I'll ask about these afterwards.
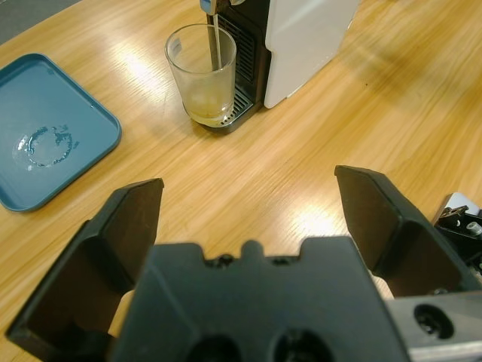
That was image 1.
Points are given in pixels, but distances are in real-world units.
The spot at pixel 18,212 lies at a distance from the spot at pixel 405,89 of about 59.1 centimeters.
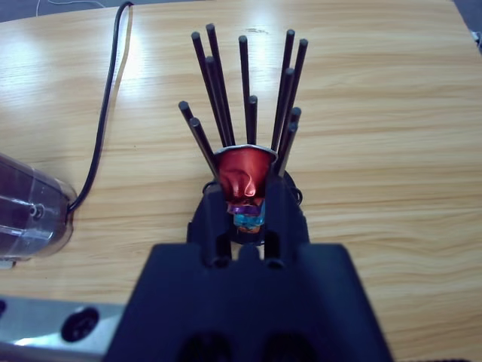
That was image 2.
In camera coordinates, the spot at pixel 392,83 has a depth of 33.1 centimeters.
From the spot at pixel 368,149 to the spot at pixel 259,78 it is 18.4 centimeters.
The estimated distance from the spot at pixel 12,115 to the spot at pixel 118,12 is 22.9 centimeters.
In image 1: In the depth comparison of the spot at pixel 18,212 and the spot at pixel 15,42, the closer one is the spot at pixel 18,212.
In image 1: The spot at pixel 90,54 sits 35.8 centimeters from the camera.
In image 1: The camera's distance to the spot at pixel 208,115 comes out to 28.5 centimeters.
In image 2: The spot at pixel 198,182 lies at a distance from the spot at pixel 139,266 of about 11.8 centimeters.
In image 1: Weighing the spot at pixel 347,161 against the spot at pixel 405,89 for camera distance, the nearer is the spot at pixel 347,161.
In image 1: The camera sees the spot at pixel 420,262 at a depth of 7.0 centimeters.
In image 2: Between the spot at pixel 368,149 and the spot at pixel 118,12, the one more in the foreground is the spot at pixel 368,149.
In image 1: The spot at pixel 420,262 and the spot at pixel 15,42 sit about 60.7 centimeters from each other.
